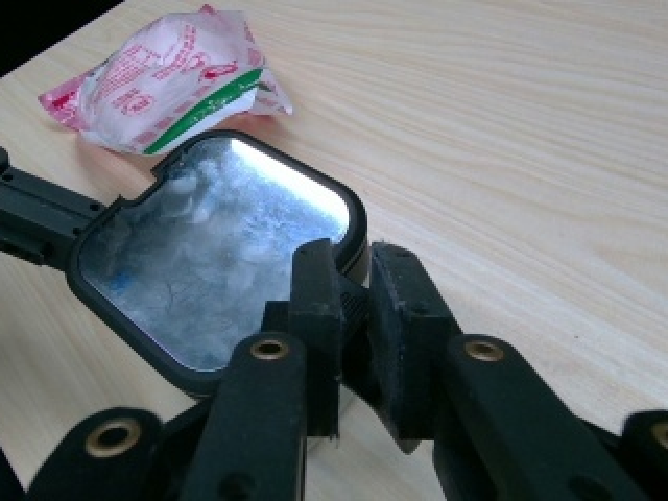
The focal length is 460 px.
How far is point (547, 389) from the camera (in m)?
0.061
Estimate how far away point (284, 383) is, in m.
0.063
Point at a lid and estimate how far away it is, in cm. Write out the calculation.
Location: (216, 251)
Opposite edges: (121, 336), (309, 170)
Size in the image = √((309 − 121)² + (336 − 170)²) = 251 px
Actual size ≈ 7.1 cm
Distance from the camera = focal length × actual size / size in the image = 460 × 7.1 / 251 = 13.0 cm
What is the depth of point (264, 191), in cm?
13.5
